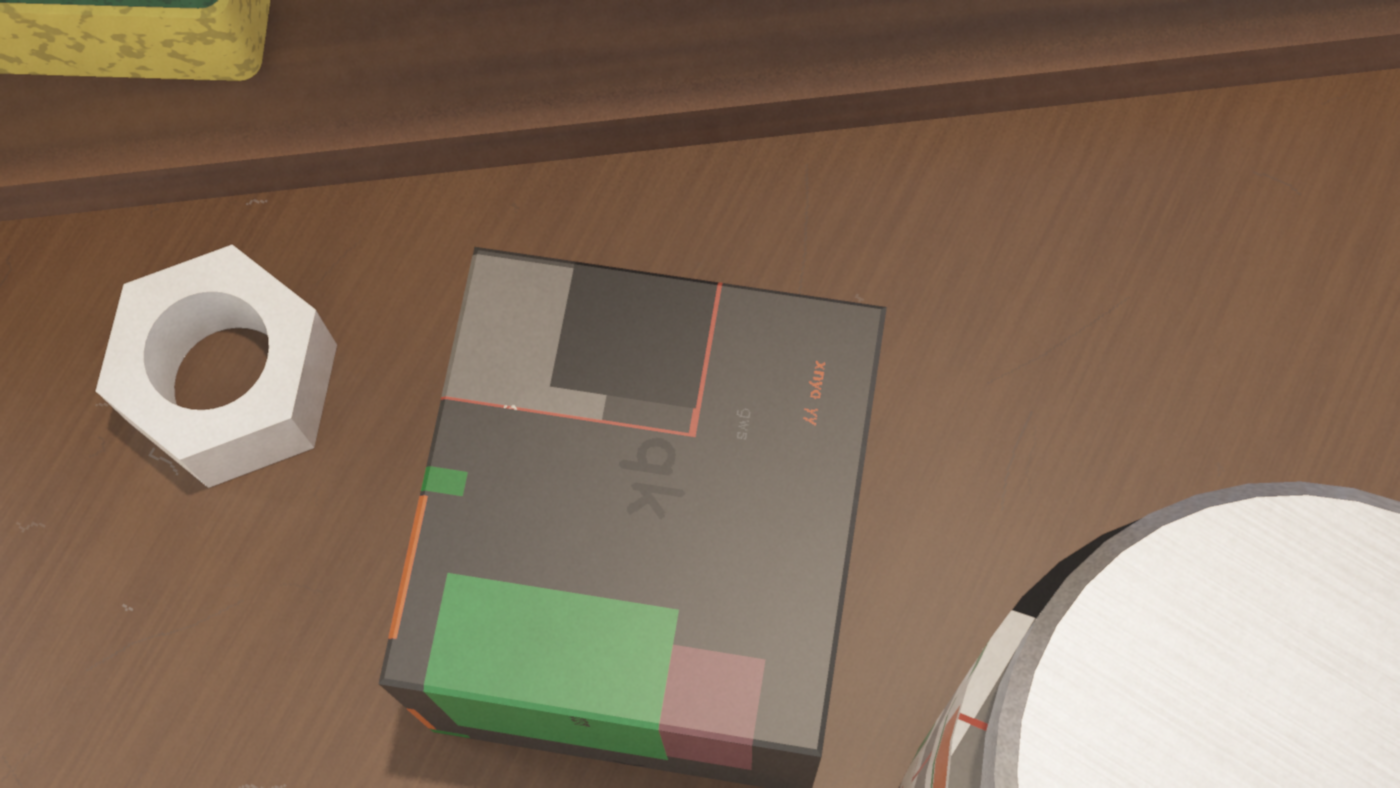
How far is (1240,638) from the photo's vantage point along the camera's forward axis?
182 mm

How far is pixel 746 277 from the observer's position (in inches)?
12.62

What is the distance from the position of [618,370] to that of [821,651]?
1.93 inches

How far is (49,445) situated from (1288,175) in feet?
0.712

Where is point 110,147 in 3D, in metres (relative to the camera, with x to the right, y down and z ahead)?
(-0.100, -0.042, 0.317)

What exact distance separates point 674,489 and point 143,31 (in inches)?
4.76

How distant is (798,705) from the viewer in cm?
24.9

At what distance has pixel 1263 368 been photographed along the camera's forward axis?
0.313m

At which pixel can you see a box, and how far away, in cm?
[638,519], 25.8 cm

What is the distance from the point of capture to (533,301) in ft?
0.880

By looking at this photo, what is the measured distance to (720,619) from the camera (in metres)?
0.253

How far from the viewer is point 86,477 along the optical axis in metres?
0.312

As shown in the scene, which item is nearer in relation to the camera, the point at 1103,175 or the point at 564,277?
the point at 564,277

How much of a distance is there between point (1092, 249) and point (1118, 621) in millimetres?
148

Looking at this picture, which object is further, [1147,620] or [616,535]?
[616,535]

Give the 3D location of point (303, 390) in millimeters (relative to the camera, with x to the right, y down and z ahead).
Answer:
(-64, -1, 302)

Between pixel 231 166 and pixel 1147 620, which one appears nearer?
pixel 1147 620

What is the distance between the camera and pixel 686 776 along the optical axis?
11.59 inches
